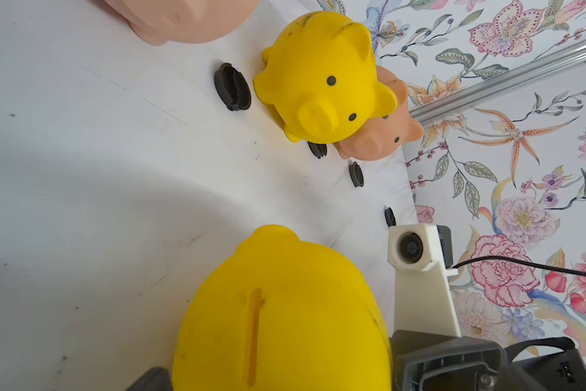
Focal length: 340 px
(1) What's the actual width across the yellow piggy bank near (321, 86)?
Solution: roughly 9 cm
